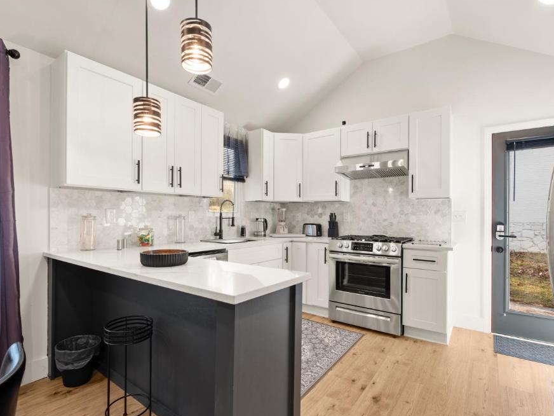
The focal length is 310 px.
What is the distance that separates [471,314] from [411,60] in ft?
10.3

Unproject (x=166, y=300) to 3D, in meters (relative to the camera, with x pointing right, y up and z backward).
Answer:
(-0.68, -0.57, -1.89)

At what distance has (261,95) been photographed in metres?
3.99

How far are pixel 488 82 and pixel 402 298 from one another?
8.33 ft

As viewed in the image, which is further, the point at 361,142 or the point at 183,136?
the point at 361,142

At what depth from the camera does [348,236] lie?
386 centimetres

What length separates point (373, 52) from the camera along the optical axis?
13.5 feet

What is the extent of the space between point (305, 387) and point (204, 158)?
235 centimetres

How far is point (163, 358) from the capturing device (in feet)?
6.26

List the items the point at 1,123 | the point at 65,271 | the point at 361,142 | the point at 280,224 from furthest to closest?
the point at 280,224 > the point at 361,142 > the point at 65,271 > the point at 1,123

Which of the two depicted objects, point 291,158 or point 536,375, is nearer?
point 536,375

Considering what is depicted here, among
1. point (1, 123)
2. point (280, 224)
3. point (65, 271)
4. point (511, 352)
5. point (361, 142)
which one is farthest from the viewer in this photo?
point (280, 224)

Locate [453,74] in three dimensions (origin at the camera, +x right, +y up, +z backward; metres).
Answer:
(2.06, 1.56, -3.69)

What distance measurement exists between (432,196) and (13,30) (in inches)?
156

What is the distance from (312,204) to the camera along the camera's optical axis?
4714 millimetres

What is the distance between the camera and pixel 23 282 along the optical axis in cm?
227

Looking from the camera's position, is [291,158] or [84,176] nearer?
[84,176]

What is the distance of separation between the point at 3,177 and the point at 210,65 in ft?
5.74

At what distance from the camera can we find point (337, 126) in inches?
177

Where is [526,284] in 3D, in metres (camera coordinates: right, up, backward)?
(2.57, -0.78, -3.27)

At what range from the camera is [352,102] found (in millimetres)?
4437

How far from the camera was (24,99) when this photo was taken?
7.51ft

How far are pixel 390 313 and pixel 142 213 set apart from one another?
9.13ft
